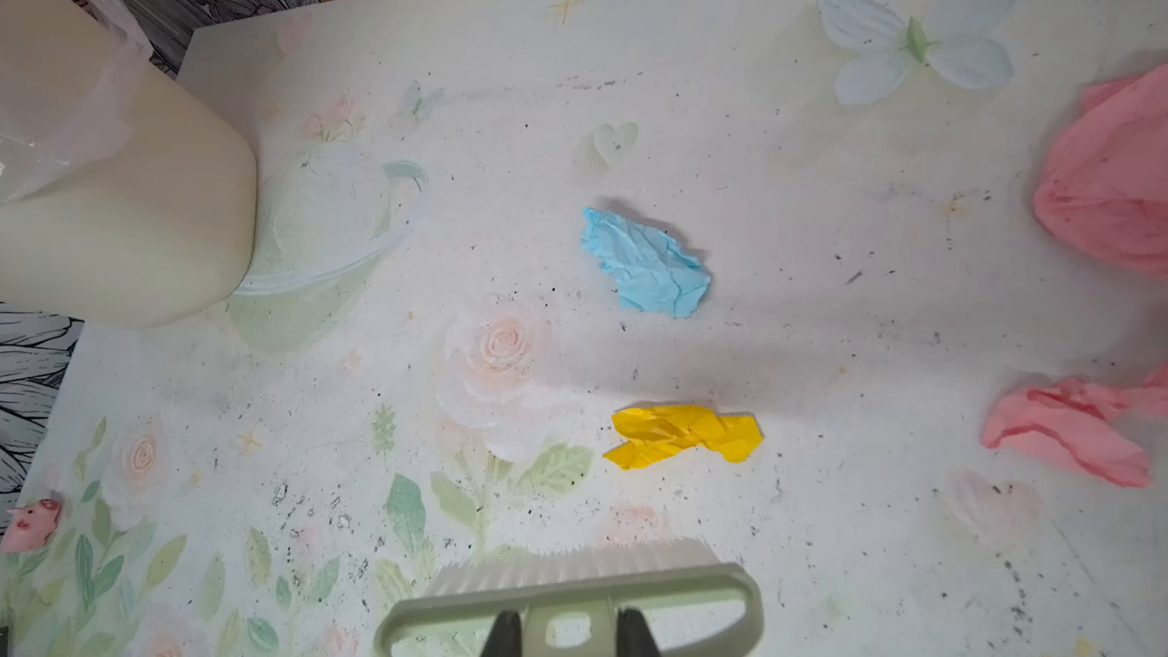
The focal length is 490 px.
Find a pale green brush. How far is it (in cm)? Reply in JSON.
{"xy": [668, 575], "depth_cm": 10.4}
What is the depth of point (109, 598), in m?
0.43
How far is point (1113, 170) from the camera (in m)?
0.23
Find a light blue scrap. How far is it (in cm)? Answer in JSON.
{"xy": [663, 278], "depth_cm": 29.9}
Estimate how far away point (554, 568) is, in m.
0.11
